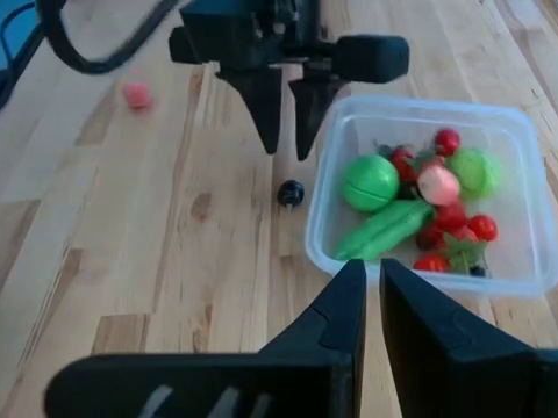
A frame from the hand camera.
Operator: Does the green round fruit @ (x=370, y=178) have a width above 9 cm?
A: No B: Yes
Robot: A
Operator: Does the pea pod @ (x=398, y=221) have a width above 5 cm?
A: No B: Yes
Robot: A
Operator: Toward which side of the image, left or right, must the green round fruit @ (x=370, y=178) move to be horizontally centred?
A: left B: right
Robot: A
